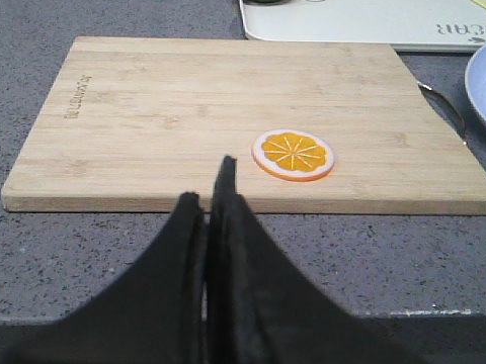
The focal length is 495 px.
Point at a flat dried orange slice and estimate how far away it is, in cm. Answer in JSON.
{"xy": [293, 153], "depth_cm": 35.2}
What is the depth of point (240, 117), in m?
0.396
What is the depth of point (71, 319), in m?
0.066
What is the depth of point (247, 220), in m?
0.103
